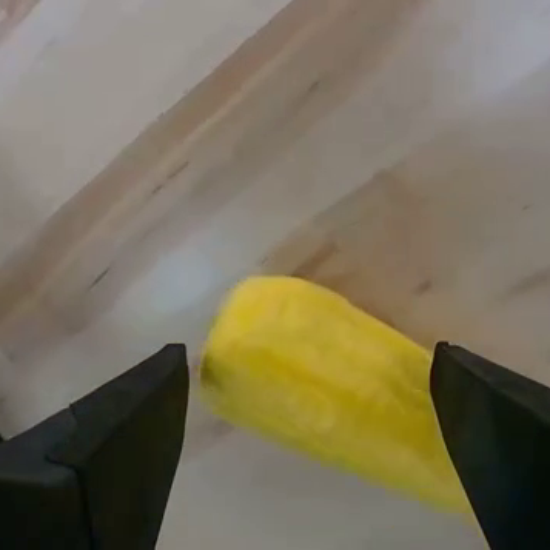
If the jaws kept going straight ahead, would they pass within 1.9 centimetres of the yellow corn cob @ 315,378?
Yep
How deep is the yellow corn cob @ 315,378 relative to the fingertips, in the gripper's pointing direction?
0.8 centimetres
